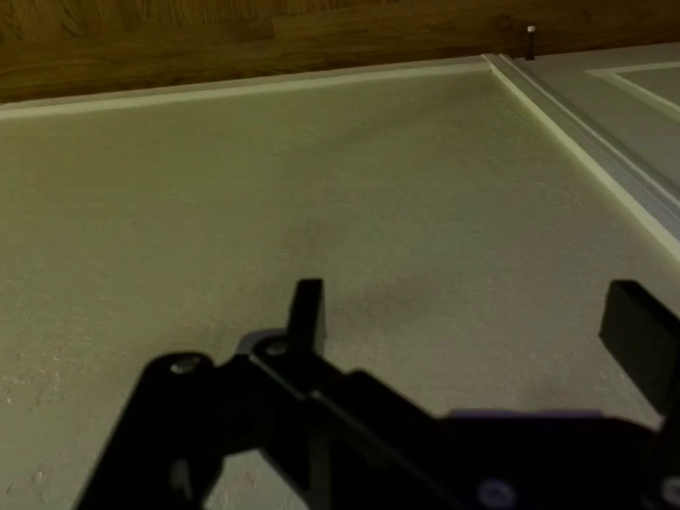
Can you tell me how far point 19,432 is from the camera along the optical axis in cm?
38.0

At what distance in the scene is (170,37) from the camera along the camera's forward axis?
4.280 ft

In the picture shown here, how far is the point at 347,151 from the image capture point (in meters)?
0.816

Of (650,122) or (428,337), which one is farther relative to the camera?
(650,122)

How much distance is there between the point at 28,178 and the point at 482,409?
2.760ft

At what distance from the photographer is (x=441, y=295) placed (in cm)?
45.7

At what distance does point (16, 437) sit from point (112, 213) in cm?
38.6

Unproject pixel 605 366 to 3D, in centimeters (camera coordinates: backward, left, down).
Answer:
(-35.9, -18.9, 7.9)

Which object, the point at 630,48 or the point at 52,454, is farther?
the point at 630,48

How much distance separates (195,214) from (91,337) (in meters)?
0.244

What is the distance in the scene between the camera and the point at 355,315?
0.446 m

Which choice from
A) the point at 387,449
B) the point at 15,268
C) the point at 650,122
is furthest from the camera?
the point at 650,122

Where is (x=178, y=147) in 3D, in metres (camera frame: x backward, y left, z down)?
(-0.940, 0.285, -0.190)

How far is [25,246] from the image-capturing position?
0.651 meters

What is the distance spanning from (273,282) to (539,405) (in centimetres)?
27.0

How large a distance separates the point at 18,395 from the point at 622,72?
1.143m

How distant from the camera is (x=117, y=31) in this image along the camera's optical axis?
1306 millimetres

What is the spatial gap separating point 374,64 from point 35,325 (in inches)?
40.96

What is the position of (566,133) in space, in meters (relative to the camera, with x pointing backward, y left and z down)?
(-0.732, -0.326, -0.175)

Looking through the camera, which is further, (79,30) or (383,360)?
(79,30)

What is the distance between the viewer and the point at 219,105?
118.6 cm

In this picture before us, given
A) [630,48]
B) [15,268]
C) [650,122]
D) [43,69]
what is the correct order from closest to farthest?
[15,268], [650,122], [630,48], [43,69]

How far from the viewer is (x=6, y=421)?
1.286ft
